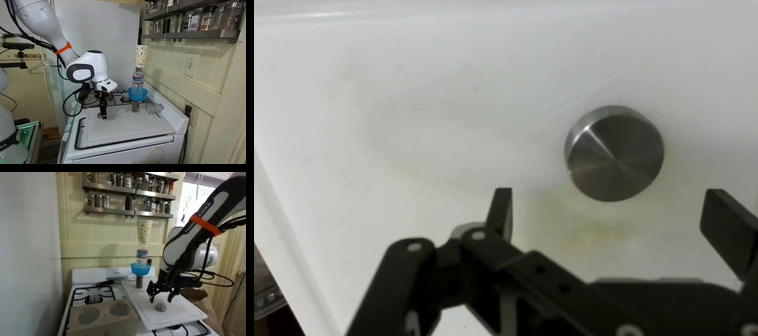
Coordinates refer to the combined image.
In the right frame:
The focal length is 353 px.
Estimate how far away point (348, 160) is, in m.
0.165
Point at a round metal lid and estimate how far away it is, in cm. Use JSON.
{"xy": [614, 152], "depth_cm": 16.5}
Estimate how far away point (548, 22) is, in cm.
14.3
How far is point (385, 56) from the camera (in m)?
0.145
